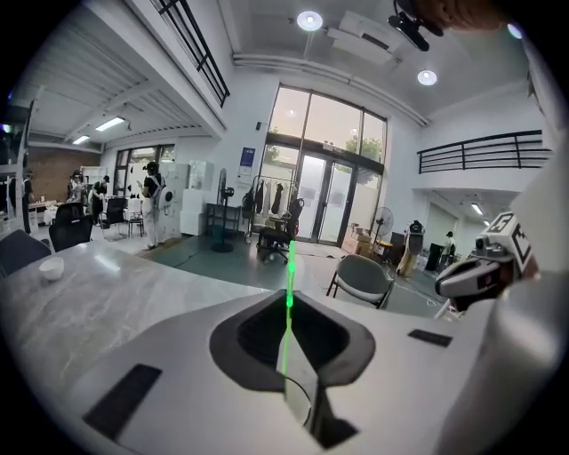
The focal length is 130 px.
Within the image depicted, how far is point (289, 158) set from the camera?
10.506 feet

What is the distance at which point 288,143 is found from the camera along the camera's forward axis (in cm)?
307.3

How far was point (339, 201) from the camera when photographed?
141.91 inches

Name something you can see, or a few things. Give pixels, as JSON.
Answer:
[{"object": "star stick", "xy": [291, 267]}]

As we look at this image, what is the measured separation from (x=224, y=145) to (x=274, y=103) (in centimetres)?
172.3

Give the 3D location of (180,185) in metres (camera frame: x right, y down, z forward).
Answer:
(-2.349, -0.924, 2.432)

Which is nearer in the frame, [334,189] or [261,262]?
[261,262]

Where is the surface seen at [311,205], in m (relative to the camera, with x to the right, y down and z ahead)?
(0.673, -0.579, 3.563)

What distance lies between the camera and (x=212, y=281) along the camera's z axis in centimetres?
38.9

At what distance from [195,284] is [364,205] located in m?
4.243

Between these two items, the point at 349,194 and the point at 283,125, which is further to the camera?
the point at 349,194

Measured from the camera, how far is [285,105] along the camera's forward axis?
2888 mm

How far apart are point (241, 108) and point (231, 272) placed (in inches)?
143.80

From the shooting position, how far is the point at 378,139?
3265 mm

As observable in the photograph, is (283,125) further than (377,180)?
No

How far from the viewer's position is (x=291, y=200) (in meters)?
3.191

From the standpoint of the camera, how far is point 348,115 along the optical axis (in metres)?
3.086

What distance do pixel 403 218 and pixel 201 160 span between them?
18.643 feet
